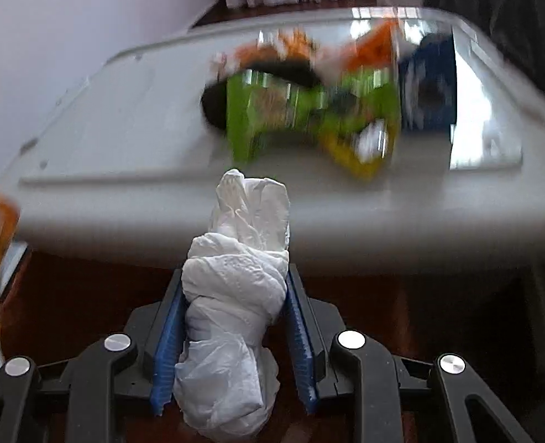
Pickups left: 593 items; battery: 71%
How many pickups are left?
593 items
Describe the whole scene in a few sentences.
A dark two-fingered gripper holds a crumpled white piece of what looks like tissue or thin plastic in front of a white table. On the table is a blurry pile of colourful items, including bright green, orange, yellow and dark blue ones. The area below the table is dark and reddish brown.
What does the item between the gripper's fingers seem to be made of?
Thin white tissue or plastic
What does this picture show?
It shows a gripper pinching a crumpled white item near the edge of a white table with a pile of colourful items on it.
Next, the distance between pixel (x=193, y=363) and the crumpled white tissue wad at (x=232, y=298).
They're about 2.3 cm apart.
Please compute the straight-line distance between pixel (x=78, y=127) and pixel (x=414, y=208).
Estimated: 38.7 cm.
